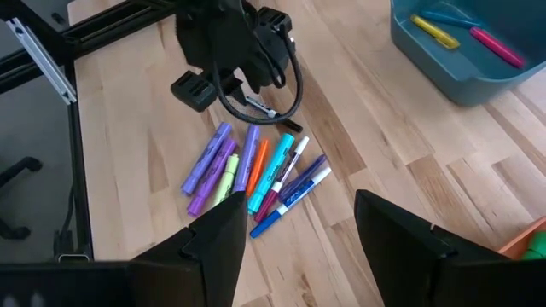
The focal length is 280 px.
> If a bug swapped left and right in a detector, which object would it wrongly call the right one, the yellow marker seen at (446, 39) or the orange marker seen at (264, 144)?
the orange marker
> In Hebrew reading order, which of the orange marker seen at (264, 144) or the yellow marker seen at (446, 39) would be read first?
the yellow marker
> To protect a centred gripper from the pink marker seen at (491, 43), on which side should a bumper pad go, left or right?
right
